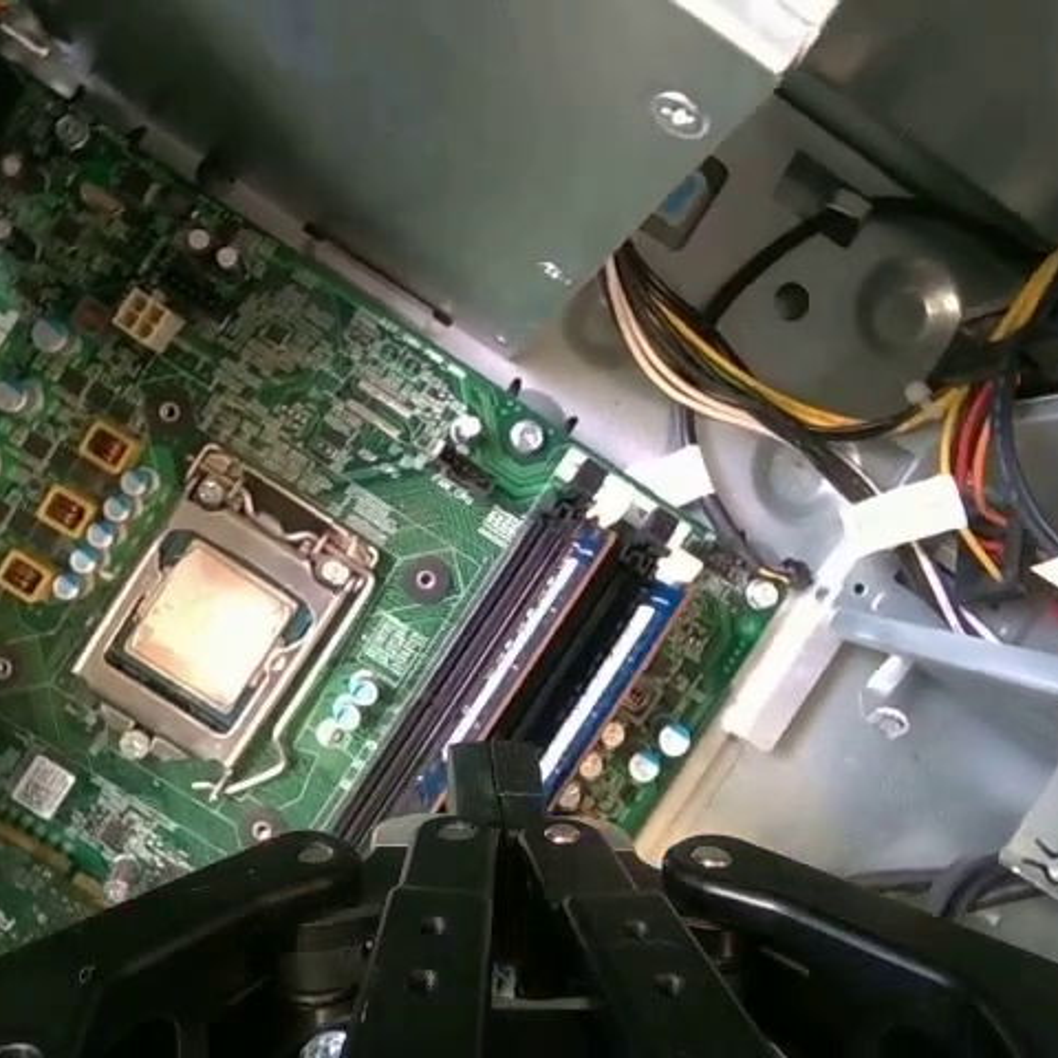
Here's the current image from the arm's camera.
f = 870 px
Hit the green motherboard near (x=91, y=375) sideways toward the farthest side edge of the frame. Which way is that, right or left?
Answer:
right
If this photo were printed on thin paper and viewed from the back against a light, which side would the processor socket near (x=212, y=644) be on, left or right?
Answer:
right
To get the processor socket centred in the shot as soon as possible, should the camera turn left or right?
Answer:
left
